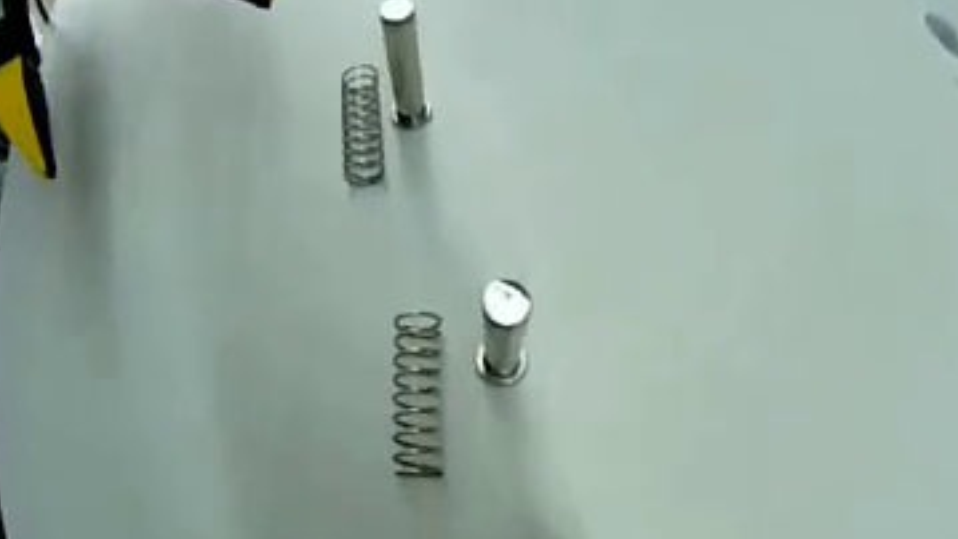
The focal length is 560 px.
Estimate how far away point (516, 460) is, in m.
0.18
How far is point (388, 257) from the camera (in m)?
0.19
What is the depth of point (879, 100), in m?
0.26
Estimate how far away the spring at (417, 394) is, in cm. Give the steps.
Actual size ~ 5.4 cm
Edge pixels: (417, 313), (417, 476)
Size in the image = 476 - 313 = 163 px
Distance from the camera = focal length * actual size / size in the image = 560 * 5.4 / 163 = 18.6 cm
